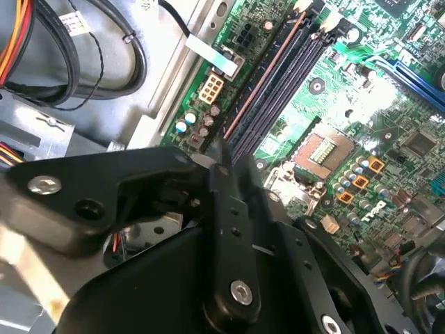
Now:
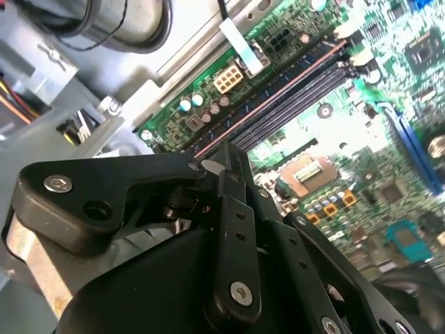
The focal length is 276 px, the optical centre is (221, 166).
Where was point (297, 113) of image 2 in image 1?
[289, 98]
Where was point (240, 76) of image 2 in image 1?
[220, 82]
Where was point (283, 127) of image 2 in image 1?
[281, 116]
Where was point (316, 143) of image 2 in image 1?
[320, 120]
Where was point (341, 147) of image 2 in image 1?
[347, 116]
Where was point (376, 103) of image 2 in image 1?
[365, 60]
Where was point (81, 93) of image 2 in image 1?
[85, 147]
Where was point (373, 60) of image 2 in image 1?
[343, 19]
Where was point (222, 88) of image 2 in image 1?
[208, 99]
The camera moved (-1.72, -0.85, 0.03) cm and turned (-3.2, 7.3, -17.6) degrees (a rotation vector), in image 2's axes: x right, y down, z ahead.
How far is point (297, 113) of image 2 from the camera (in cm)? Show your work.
Same point in image 1: (289, 98)
Lens distortion: small
Corrected for the turn = (289, 98) rotated by (3.2, -7.3, 17.6) degrees = (273, 102)
Parallax in x = 273 - 297 = -24 px
Pixels from centre = 273 - 221 = 52 px
Depth = (focal length * move right - pixels from centre * move ahead) / parallax = (276 * (-1.72) - 52 * 0.03) / (-24) = (-474.72 - 1.56) / (-24) = -476.28 / (-24) = 19.8 cm
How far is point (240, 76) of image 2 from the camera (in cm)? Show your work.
Same point in image 1: (220, 82)
Lens distortion: small
Corrected for the turn = (220, 82) rotated by (3.2, -7.3, 17.6) degrees = (213, 63)
Parallax in x = 213 - 240 = -27 px
Pixels from centre = 213 - 221 = -8 px
Depth = (focal length * move right - pixels from centre * move ahead) / parallax = (276 * (-1.72) - (-8) * 0.03) / (-27) = (-474.72 - (-0.24)) / (-27) = -474.48 / (-27) = 17.6 cm
